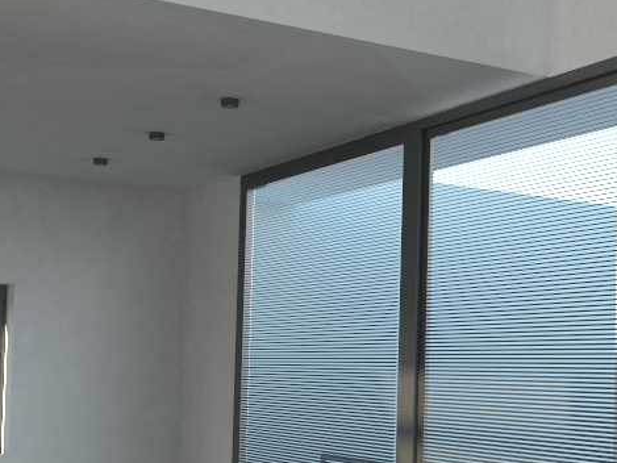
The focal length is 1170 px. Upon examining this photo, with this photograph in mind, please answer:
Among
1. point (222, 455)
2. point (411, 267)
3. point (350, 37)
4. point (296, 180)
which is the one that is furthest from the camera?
point (222, 455)

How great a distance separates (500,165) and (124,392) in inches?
148

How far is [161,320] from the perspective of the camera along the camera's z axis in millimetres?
8023

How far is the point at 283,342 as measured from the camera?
6.69 m

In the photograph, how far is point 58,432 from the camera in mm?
7617

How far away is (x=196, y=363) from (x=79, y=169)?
4.90ft

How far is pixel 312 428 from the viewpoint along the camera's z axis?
6339 mm

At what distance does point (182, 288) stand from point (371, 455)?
277 centimetres

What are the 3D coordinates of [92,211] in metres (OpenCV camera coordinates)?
(-1.43, -0.13, 7.88)

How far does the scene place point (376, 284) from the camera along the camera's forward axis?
5.84m

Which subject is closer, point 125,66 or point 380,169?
point 125,66

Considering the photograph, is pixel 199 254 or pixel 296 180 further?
pixel 199 254

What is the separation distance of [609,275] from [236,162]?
3093mm

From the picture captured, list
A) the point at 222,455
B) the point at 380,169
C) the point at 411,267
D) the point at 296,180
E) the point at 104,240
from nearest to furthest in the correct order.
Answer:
1. the point at 411,267
2. the point at 380,169
3. the point at 296,180
4. the point at 222,455
5. the point at 104,240

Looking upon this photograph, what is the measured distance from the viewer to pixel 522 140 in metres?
4.93

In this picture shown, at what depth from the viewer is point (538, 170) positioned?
4.82 m

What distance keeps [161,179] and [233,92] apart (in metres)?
2.51

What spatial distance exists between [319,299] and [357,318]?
462 millimetres

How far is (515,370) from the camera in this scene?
483 cm

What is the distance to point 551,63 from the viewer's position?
4769mm

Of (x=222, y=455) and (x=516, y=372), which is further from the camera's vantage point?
(x=222, y=455)

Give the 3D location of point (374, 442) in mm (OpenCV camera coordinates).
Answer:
(327, 1053, 5754)

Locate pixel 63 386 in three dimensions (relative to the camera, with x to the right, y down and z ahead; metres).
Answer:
(-1.60, 1.01, 7.67)
